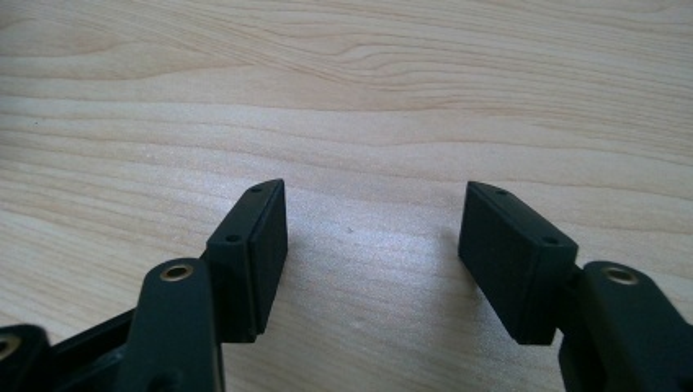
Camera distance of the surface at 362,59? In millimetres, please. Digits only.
147
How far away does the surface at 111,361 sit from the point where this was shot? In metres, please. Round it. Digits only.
0.06
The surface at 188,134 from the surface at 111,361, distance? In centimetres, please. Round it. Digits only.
9
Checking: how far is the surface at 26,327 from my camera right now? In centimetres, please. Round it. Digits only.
5
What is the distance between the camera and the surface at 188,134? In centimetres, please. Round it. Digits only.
13
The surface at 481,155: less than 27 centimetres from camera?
yes
